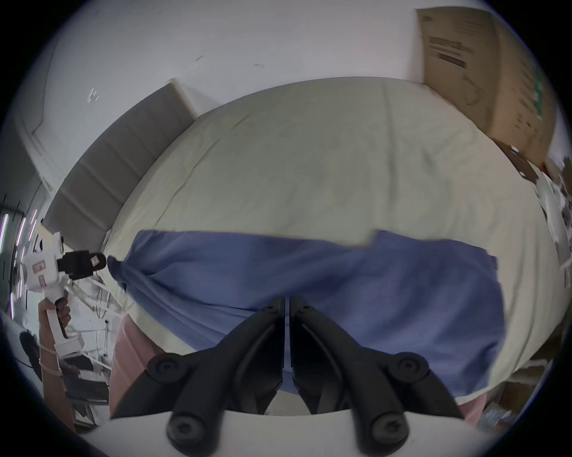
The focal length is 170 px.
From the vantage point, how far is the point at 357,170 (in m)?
0.248

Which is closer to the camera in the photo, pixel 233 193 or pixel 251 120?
pixel 233 193

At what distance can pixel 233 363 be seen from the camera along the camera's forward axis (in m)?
0.046

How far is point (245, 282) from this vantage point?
0.595 feet

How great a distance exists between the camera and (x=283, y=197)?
0.852 feet

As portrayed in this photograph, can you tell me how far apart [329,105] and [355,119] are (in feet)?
0.448

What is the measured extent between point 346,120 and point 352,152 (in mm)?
148

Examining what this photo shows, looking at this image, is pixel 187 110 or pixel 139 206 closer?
pixel 139 206

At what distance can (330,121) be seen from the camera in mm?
351

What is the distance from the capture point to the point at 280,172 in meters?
0.294

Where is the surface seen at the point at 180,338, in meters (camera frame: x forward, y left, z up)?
(0.174, 0.147, -0.153)

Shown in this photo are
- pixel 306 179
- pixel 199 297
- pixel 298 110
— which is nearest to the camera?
pixel 199 297

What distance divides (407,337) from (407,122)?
0.445 m

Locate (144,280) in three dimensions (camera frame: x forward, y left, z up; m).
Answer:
(0.216, 0.245, -0.090)

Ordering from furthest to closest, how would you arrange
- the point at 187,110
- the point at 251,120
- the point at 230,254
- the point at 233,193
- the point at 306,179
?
the point at 187,110 → the point at 251,120 → the point at 233,193 → the point at 306,179 → the point at 230,254

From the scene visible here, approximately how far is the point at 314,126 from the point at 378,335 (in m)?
0.416

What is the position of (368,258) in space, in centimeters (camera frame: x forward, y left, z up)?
(16.8, -8.9, -3.2)

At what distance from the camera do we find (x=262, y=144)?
14.57 inches

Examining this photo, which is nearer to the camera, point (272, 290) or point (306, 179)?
point (272, 290)

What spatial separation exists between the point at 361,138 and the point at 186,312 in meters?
0.419

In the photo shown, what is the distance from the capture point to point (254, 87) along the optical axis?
0.775 metres

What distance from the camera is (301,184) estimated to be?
264mm

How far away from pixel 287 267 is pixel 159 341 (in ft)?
0.830
